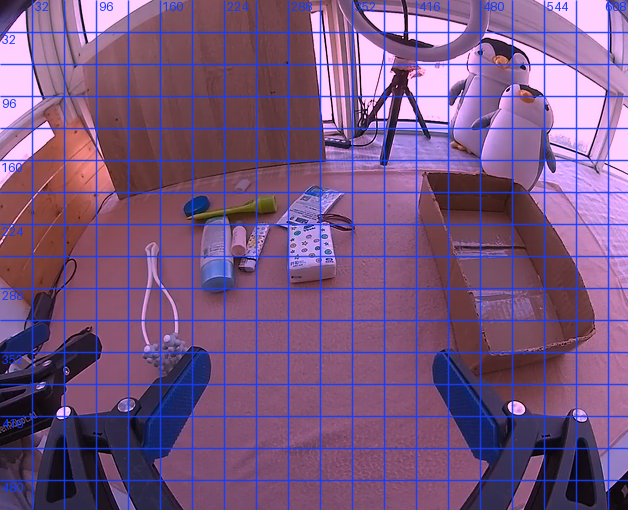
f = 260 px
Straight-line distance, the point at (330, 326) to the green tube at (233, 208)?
238 millimetres

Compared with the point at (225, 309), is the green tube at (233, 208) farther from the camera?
Yes

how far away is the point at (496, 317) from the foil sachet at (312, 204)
297 millimetres

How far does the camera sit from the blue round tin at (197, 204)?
439 millimetres

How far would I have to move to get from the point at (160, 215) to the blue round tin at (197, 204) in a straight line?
101 millimetres

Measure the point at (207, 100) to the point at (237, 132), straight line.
96 millimetres

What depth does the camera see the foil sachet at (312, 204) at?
396 millimetres

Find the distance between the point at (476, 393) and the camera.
65 millimetres

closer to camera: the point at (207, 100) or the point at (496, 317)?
The point at (496, 317)

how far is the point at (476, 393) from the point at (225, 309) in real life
284 millimetres

